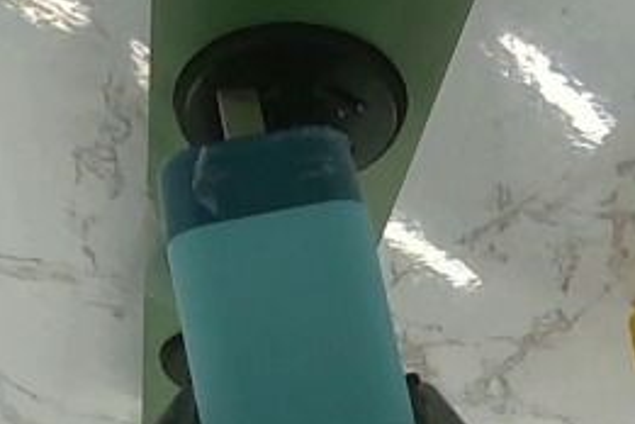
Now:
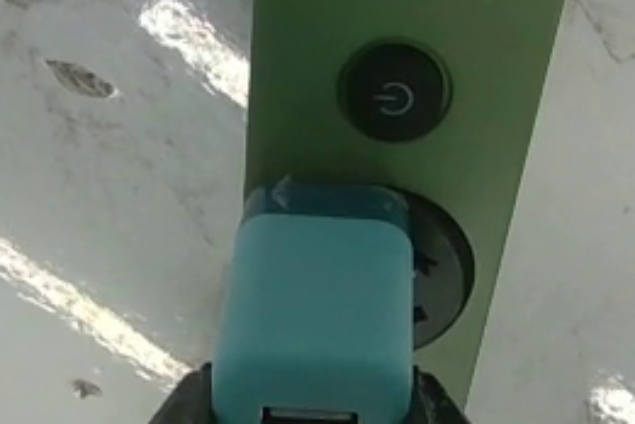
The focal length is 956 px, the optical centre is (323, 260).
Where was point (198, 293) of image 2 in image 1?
[92, 83]
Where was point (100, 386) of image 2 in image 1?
out of view
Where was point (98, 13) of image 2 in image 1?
out of view
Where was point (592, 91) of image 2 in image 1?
out of view
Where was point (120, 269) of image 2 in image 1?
[1, 57]
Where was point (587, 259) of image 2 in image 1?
[517, 58]
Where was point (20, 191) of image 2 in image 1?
out of view
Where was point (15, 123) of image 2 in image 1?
out of view
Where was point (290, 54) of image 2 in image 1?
out of view
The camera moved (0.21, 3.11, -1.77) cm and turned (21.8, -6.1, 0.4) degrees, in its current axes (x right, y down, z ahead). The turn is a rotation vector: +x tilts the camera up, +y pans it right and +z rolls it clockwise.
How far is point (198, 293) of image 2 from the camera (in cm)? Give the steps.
Same point in image 1: (92, 83)
Lens distortion: small
Corrected for the turn = (92, 83) rotated by (-21.8, 6.1, -0.4) degrees = (198, 453)
Shift in y = 453 - 293 = 160 px
Pixels from centre = 453 - 260 = 193 px
Depth = (focal length * move down - pixels from centre * move ahead) / shift = (956 * 3.11 - 193 * (-1.77)) / 160 = (2973.16 - (-341.61)) / 160 = 3314.77 / 160 = 20.7 cm
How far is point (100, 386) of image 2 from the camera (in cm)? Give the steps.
Same point in image 1: out of view, so can't triangulate
Depth: about 22.6 cm
